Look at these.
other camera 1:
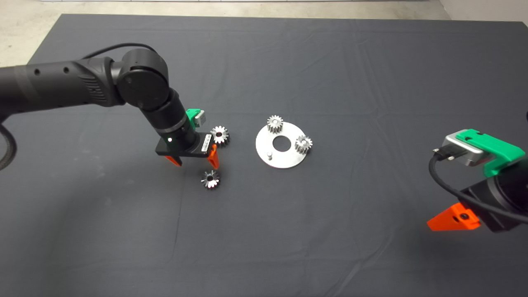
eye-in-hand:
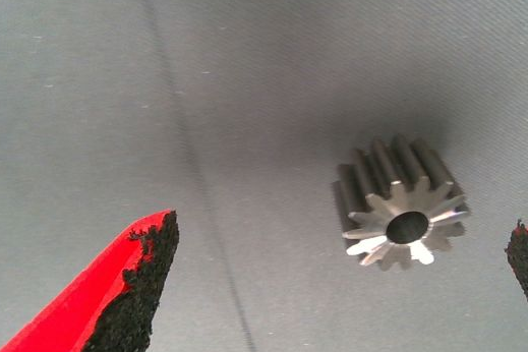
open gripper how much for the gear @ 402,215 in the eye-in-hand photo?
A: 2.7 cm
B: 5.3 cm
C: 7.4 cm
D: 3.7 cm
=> D
